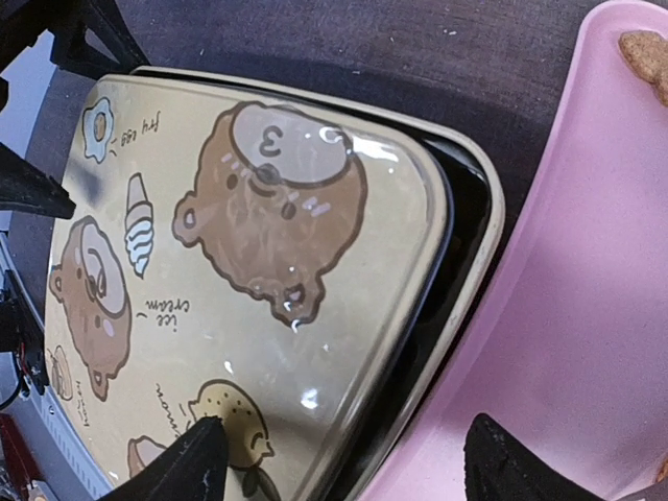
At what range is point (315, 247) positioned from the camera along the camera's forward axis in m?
0.083

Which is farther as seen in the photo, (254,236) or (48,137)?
(48,137)

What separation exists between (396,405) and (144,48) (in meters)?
0.315

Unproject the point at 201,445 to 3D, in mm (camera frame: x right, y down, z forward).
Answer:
(-36, 51, 78)

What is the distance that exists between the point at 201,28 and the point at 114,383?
22.9cm

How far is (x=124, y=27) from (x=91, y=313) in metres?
0.144

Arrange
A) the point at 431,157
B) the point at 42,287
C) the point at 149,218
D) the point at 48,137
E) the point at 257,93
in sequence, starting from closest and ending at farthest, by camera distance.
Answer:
the point at 431,157
the point at 257,93
the point at 149,218
the point at 42,287
the point at 48,137

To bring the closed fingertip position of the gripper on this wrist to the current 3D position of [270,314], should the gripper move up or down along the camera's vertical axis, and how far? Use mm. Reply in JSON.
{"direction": "up", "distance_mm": 38}

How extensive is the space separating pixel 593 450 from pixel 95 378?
217 millimetres

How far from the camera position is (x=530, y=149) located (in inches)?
4.76

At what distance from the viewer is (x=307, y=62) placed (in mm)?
165

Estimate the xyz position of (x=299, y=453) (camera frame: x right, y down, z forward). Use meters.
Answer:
(-0.010, 0.053, 0.080)

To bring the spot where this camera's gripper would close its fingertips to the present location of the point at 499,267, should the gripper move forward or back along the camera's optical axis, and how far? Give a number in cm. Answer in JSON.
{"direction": "forward", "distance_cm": 2.5}

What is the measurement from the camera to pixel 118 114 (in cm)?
12.5

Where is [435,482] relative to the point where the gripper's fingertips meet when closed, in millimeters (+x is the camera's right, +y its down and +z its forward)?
(39, 43, 30)

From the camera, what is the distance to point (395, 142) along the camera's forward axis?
7.4 centimetres

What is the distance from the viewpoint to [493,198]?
0.074 m

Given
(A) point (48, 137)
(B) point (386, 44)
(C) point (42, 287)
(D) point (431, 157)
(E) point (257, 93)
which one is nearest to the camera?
(D) point (431, 157)

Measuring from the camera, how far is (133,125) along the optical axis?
12.0cm

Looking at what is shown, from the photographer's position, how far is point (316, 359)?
0.264ft

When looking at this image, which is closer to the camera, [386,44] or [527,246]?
[527,246]

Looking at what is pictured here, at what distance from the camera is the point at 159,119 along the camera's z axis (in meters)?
0.112

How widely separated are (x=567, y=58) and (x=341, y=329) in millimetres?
143

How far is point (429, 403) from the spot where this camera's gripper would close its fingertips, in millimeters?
47

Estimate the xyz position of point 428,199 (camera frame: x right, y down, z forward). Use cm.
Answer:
(1.8, -1.0, 7.1)

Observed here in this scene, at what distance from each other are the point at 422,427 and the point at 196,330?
0.093 metres

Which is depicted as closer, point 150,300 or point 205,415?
point 205,415
